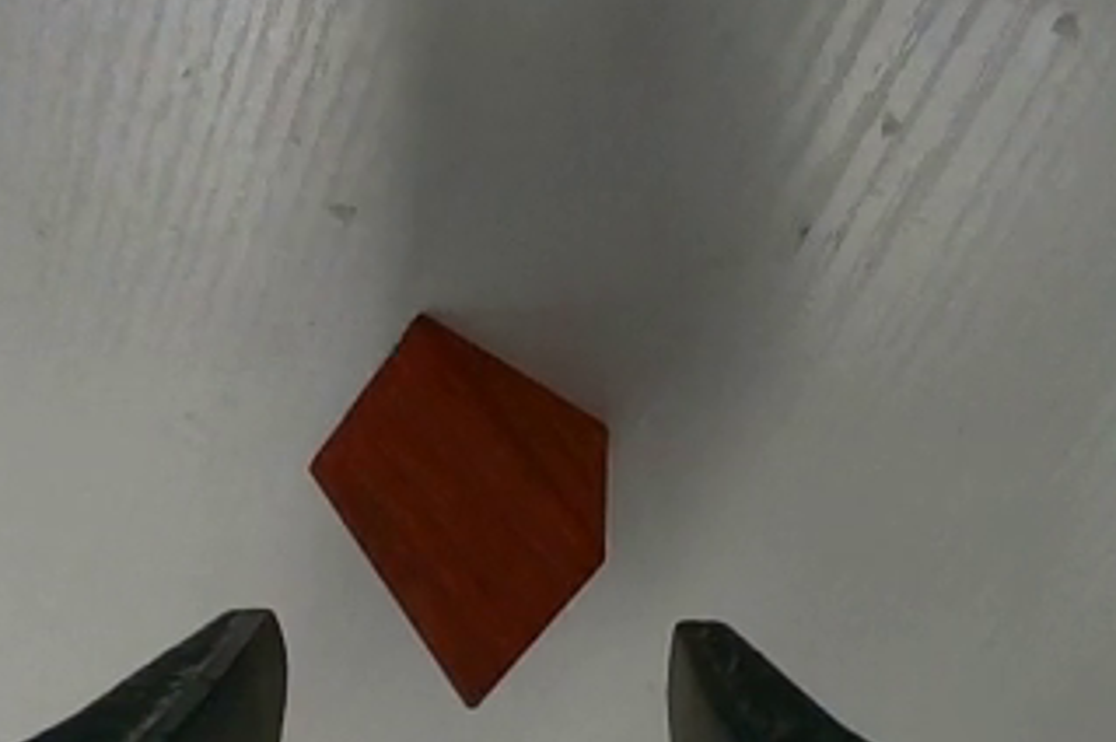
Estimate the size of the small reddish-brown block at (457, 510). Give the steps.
Actual size ~ 3.2 cm
Opposite edges: (395, 597), (547, 387)
Size in pixels = sqrt((547 - 395)**2 + (597 - 387)**2) = 259 px
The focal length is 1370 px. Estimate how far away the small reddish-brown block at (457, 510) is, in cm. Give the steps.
Distance = focal length * actual size / size in pixels = 1370 * 3.2 / 259 = 16.9 cm
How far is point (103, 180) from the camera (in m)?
0.161
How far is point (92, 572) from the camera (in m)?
0.194
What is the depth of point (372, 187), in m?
0.159
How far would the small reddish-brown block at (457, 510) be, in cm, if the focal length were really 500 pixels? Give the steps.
Distance = focal length * actual size / size in pixels = 500 * 3.2 / 259 = 6.2 cm
